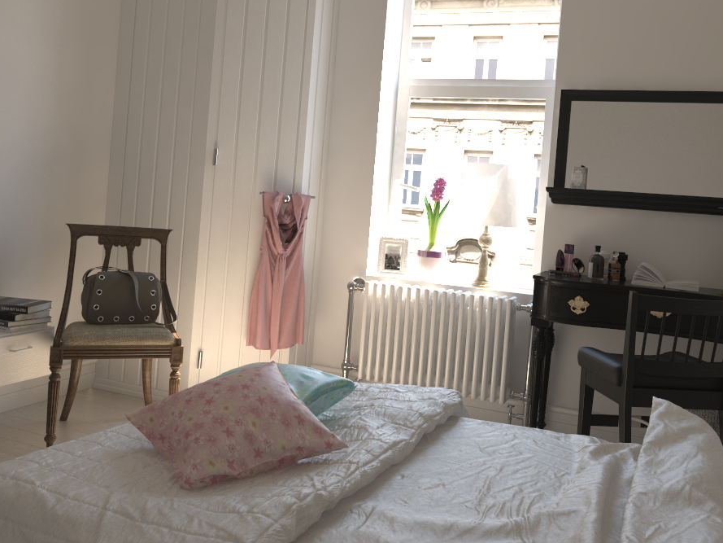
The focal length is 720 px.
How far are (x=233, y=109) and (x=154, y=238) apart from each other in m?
0.76

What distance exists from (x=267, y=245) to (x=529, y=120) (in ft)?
5.13

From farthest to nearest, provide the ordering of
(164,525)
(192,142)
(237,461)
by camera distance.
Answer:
(192,142)
(237,461)
(164,525)

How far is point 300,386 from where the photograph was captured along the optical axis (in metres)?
1.87

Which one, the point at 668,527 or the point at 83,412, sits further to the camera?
the point at 83,412

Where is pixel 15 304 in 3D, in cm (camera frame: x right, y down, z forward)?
(-145, 14, 309)

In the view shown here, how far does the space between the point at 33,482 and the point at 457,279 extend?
9.58ft

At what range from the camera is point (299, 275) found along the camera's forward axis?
12.6ft

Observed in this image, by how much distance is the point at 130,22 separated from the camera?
3.74m

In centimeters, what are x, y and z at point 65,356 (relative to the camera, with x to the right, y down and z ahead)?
(-119, 34, 297)

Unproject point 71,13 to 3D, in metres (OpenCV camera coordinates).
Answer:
(-1.42, -1.26, 3.47)

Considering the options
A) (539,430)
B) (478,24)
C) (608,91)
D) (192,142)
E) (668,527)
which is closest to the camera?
(668,527)

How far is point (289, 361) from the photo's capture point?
3904 mm

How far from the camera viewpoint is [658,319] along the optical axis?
3.06m

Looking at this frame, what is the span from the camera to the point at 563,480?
1.71 meters

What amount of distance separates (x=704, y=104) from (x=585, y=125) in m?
0.55

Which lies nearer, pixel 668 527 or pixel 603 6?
pixel 668 527

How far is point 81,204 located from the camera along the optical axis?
370cm

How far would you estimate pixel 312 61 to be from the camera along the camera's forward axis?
148 inches

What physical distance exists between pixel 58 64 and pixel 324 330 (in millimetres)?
1951

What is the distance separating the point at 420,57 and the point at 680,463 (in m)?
2.99

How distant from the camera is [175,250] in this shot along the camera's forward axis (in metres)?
3.70

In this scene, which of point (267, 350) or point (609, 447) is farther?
point (267, 350)
